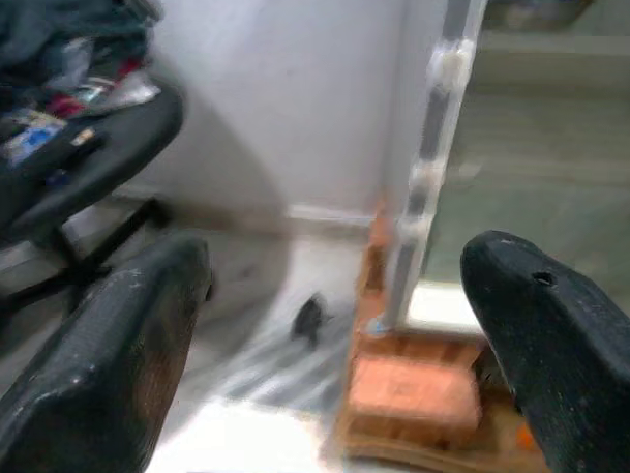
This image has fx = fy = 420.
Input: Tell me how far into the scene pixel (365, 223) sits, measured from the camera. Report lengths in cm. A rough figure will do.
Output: 110
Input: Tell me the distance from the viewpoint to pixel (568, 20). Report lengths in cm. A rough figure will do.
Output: 47
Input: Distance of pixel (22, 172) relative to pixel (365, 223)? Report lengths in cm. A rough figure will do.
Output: 76
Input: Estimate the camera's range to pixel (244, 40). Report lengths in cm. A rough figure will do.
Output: 87
